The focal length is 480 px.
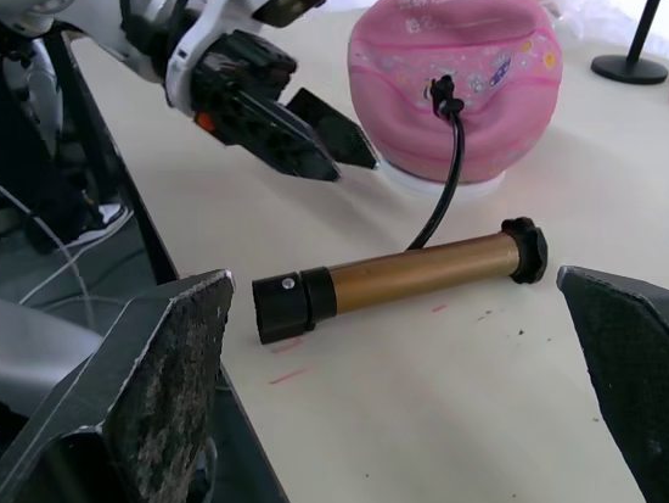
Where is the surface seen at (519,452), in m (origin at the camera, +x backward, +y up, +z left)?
(-0.224, -0.096, -0.089)

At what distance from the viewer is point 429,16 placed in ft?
1.254

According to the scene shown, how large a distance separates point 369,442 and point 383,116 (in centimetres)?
24.2

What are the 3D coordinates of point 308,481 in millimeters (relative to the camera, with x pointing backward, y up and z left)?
(-216, -105, 12)

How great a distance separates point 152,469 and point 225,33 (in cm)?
25.5

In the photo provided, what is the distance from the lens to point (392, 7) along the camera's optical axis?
392mm

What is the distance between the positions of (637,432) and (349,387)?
190 millimetres

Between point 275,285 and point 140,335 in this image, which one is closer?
point 140,335

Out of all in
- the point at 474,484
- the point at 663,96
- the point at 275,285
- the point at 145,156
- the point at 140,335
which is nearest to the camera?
the point at 140,335

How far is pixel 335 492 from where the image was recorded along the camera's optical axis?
0.212 m

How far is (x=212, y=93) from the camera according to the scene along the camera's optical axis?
26.4 cm

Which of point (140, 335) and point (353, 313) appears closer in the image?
point (140, 335)

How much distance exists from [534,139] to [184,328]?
34.1 centimetres

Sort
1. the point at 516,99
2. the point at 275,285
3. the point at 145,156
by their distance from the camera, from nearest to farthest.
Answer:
the point at 275,285 → the point at 516,99 → the point at 145,156

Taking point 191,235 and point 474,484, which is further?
point 191,235

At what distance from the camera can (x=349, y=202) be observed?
1.287 ft

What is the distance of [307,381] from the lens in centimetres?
25.8

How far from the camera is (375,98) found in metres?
0.376

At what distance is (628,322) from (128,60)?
31.1cm

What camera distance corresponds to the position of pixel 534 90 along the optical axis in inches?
13.13

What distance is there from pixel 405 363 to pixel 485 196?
0.192 metres

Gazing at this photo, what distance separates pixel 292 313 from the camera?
0.264 metres

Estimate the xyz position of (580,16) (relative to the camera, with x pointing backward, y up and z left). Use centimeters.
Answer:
(-65.5, 33.2, -34.9)
